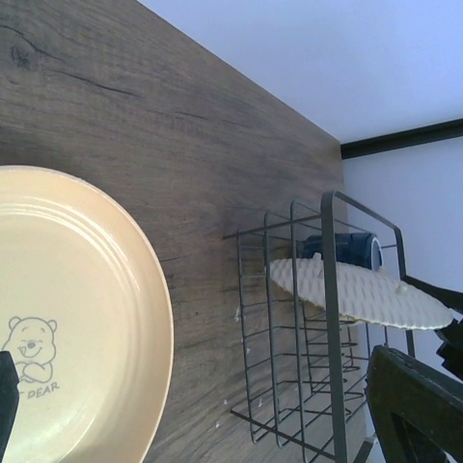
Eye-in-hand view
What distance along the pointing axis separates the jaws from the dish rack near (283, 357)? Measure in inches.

11.9

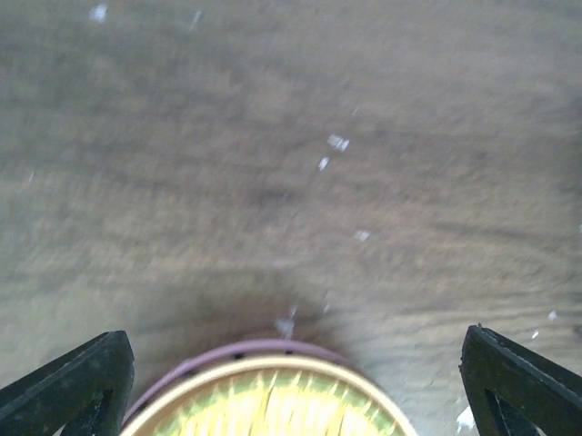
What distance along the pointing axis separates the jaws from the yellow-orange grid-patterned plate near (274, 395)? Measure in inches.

2.6

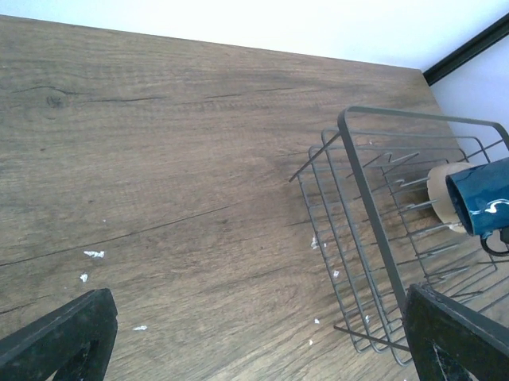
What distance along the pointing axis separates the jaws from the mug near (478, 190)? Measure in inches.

10.6

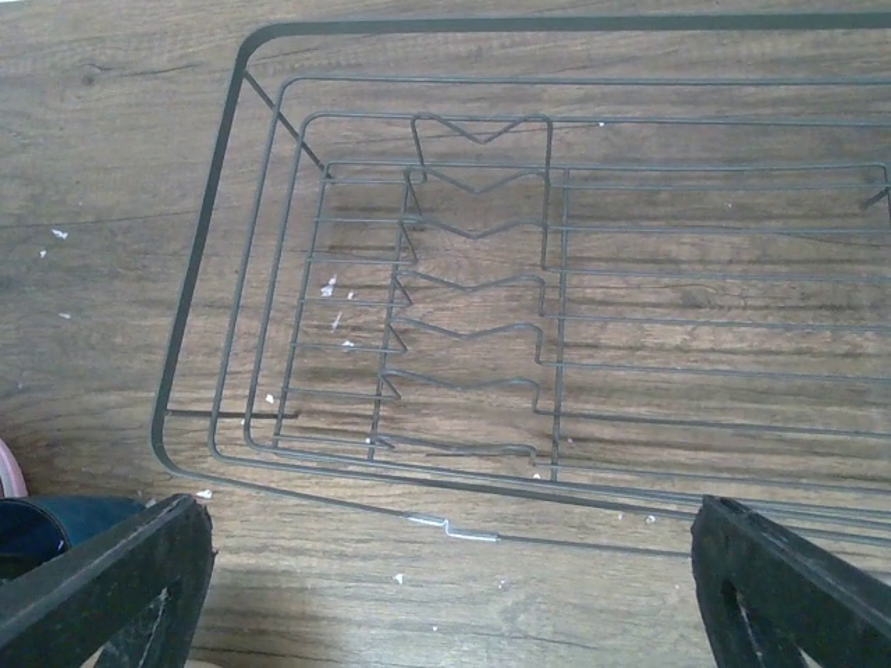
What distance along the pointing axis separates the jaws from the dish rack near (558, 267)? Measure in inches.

10.9

